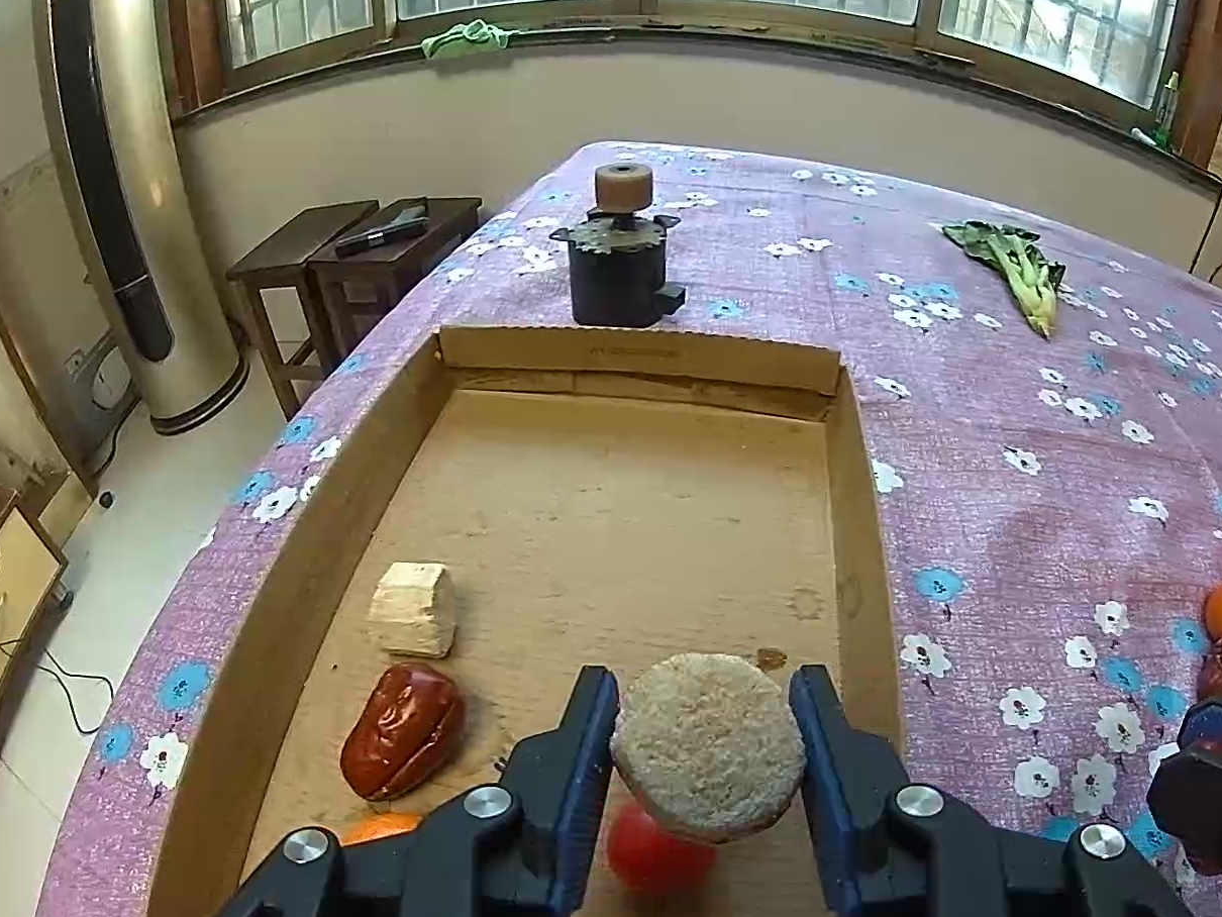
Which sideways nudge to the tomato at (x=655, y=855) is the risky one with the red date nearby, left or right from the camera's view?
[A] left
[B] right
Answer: [A] left
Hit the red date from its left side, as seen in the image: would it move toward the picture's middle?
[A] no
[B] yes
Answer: [B] yes
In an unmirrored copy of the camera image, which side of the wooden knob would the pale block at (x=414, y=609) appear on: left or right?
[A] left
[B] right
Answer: [A] left
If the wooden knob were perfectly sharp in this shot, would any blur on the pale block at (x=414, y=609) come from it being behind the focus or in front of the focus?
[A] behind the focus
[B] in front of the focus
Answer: [B] in front of the focus
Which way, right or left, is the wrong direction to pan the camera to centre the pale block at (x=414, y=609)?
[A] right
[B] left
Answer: [A] right
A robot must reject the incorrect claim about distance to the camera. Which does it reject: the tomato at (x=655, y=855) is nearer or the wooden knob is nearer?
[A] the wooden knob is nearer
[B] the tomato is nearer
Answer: [A] the wooden knob is nearer
